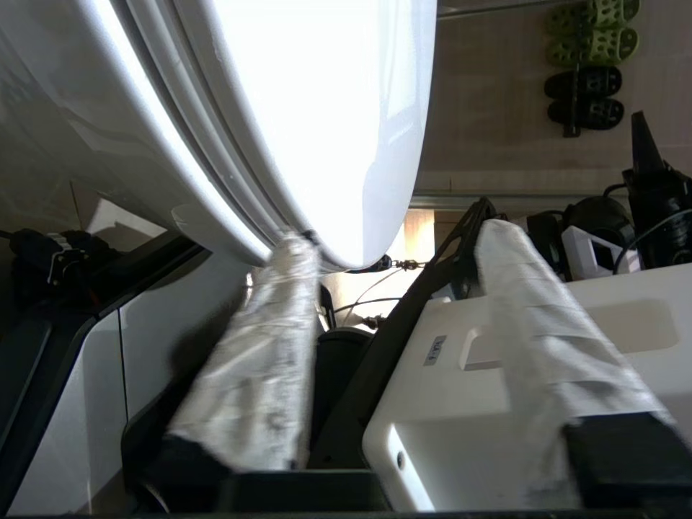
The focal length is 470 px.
> Could you work out the distance between the closed toilet lid at <326, 107> and the spot at pixel <78, 321>?
25.2 cm
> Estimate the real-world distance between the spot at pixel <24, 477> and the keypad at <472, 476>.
No keypad in this image
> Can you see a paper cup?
No
